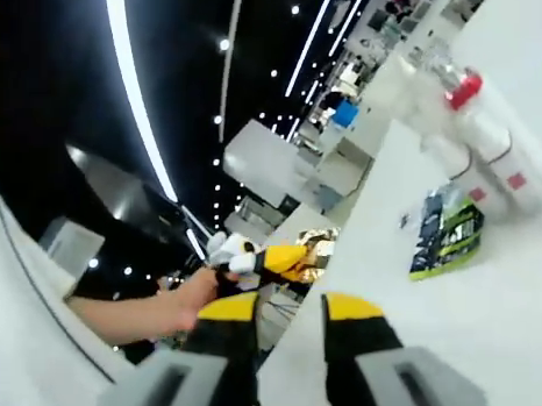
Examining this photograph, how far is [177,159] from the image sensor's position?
3.979 metres

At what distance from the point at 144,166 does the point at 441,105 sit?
3.657 meters

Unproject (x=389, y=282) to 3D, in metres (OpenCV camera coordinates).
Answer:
(0.166, 0.116, 0.306)

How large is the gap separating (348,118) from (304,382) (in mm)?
3102

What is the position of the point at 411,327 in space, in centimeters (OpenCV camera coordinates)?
(14.6, 13.8, 20.5)

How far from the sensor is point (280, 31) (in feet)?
11.959

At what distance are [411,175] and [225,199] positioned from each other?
5769mm

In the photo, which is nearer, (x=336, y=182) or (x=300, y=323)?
(x=300, y=323)

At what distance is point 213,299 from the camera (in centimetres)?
32.7

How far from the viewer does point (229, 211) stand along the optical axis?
613.3 cm

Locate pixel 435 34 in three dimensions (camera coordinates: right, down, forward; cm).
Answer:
(135.4, -140.4, 131.6)

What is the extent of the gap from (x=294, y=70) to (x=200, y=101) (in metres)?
2.601

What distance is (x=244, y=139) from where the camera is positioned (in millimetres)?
4933

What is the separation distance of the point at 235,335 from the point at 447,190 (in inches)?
13.45

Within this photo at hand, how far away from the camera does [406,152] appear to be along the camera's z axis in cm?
53.3

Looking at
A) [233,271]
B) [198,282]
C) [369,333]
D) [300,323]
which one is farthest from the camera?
[300,323]

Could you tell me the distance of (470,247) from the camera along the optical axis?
0.614 ft

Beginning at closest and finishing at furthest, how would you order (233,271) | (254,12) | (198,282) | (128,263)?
(233,271)
(198,282)
(254,12)
(128,263)

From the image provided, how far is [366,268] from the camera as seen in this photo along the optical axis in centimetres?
39.7

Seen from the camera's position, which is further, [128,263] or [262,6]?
[128,263]

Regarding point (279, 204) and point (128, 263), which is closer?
point (128, 263)

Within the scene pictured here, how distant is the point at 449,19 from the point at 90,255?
4544mm

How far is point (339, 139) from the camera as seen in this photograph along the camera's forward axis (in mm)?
3233
